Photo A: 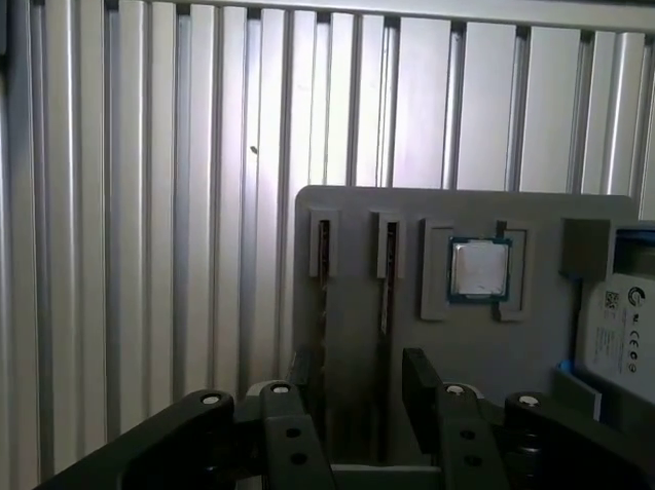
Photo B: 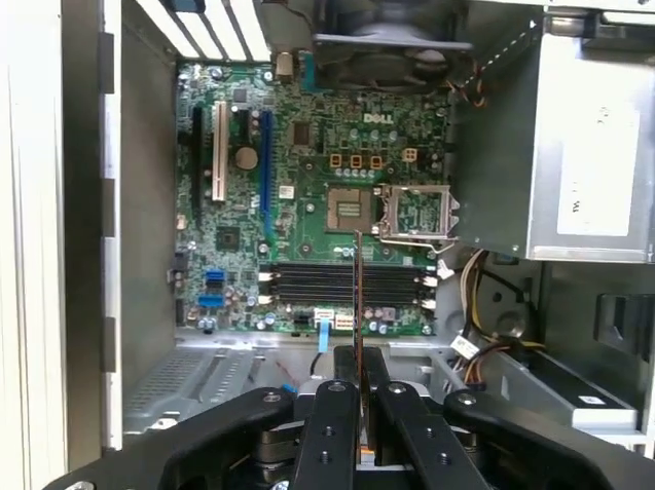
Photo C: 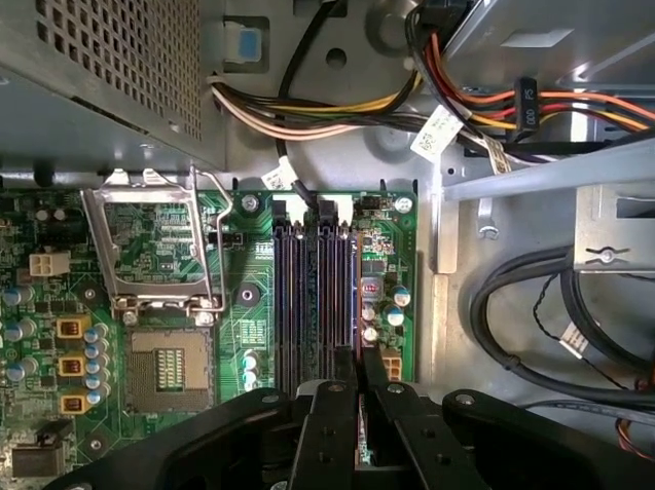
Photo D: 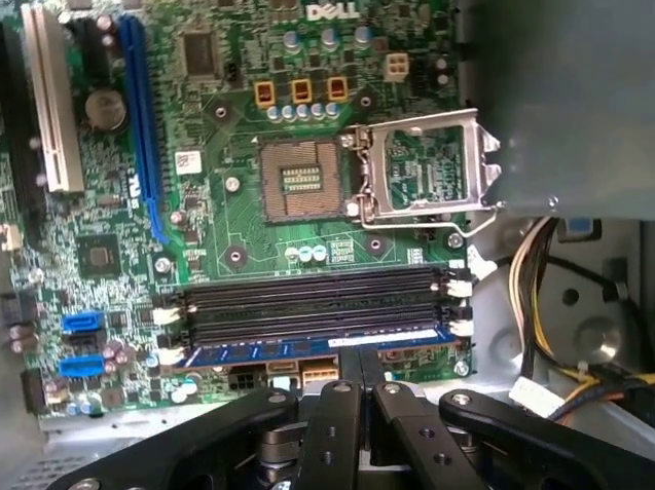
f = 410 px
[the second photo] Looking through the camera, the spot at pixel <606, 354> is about 11.2 in away.
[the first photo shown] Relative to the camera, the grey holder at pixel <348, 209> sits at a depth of 9.2 in.
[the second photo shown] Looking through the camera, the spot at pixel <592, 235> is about 9.4 in away.
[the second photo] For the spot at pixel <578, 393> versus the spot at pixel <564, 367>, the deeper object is the spot at pixel <564, 367>.
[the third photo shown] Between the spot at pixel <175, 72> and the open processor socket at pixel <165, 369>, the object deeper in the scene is the open processor socket at pixel <165, 369>.
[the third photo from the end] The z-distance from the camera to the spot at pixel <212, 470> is 3.6 in.
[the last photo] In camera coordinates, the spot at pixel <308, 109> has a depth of 8.3 in.
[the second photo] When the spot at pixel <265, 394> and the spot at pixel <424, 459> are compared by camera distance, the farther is the spot at pixel <265, 394>.
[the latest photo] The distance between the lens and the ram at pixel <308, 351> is 7.9 in.
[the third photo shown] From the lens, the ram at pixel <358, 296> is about 7.5 in away.
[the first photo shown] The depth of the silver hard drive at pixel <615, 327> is 8.4 in.
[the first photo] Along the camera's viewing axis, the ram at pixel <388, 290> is 9.1 in out.
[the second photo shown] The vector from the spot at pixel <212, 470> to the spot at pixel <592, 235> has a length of 9.6 in.
